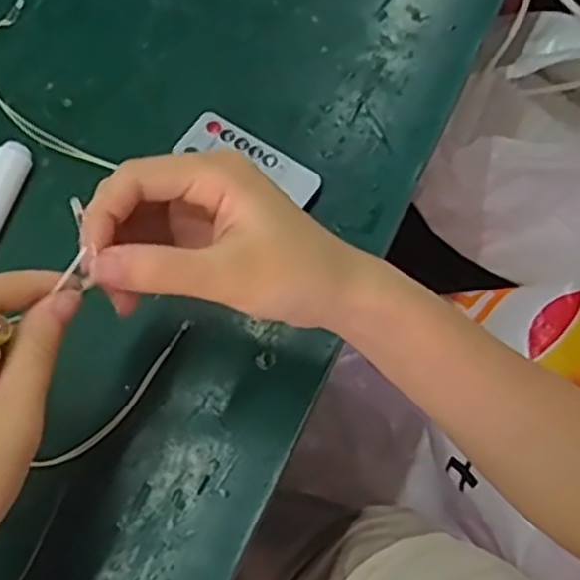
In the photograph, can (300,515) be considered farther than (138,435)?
Yes

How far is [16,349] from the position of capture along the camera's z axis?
10.75 inches

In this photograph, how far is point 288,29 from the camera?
19.92 inches

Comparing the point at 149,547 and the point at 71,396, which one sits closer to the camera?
the point at 149,547

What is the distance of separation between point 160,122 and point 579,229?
1.446 ft

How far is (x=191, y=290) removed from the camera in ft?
0.982

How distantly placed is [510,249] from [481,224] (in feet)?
0.160

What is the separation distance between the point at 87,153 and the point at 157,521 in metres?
0.217

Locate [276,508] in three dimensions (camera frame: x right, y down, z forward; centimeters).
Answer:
(-1.2, 18.3, 64.6)

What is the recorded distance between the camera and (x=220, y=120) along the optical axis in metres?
0.464

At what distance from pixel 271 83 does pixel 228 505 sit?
0.255 m

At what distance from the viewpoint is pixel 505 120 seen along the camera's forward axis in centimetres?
78.7

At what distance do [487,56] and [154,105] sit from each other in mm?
284

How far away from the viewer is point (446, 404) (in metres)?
0.362

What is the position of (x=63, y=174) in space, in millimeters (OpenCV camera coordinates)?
(-130, -67, 448)

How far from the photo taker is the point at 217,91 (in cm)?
47.5

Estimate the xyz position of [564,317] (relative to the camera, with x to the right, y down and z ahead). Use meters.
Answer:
(0.241, 0.025, 0.695)

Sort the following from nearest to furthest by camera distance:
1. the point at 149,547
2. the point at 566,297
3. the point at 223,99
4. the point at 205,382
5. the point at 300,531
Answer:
the point at 149,547 < the point at 205,382 < the point at 223,99 < the point at 300,531 < the point at 566,297

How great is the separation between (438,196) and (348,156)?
27.6cm

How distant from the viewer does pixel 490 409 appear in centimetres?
36.1

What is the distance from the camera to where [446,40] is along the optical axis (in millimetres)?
508

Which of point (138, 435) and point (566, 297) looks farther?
point (566, 297)

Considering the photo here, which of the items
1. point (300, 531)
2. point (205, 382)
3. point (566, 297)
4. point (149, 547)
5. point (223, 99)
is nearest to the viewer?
point (149, 547)
